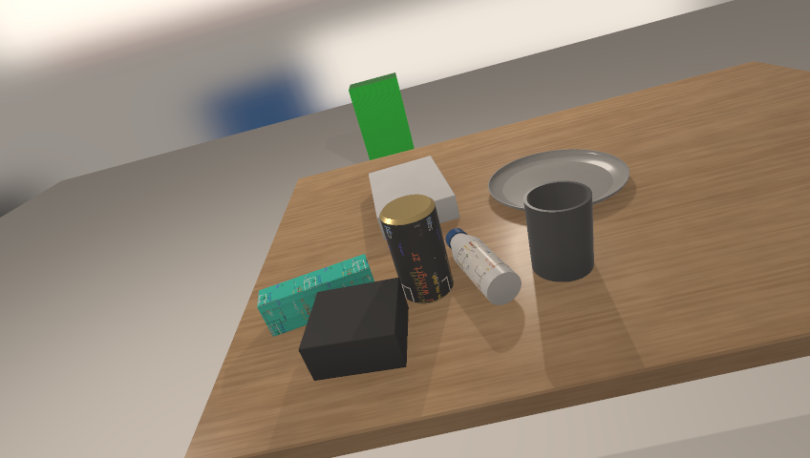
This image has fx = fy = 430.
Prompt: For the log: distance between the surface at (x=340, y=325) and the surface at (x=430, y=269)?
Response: 12 centimeters

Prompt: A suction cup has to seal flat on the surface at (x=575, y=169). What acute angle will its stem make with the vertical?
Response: 0 degrees

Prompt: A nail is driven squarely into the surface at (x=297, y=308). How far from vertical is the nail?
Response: 90 degrees

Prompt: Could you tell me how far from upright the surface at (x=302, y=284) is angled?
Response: 89 degrees

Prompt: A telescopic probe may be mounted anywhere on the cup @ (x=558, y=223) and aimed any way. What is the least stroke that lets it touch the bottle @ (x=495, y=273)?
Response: 3 centimeters

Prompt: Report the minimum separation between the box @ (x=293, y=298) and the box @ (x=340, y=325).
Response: 1 centimeter

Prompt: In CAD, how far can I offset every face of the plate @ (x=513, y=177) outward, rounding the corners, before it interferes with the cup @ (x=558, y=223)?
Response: 7 centimeters

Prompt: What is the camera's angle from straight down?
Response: 61 degrees

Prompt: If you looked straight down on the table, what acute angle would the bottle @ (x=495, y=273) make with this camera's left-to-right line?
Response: 72 degrees

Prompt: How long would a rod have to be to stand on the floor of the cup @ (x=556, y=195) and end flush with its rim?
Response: 9 centimeters

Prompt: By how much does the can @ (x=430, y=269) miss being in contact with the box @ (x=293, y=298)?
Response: 3 centimeters

